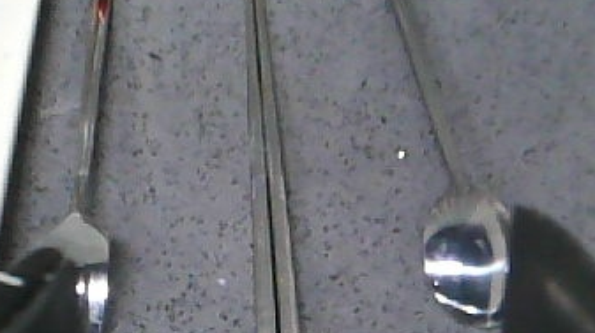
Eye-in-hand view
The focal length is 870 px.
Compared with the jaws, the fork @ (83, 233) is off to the left.
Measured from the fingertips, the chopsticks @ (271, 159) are 0.214 m away.
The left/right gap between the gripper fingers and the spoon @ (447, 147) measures 0.060 m to the right.
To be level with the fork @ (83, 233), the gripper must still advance 0.159 m.
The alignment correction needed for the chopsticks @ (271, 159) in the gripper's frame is 0.008 m to the left and 0.078 m down.
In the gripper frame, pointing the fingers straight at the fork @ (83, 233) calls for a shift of 0.071 m to the left and 0.086 m down.
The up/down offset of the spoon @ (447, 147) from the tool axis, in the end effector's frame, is 0.075 m down.
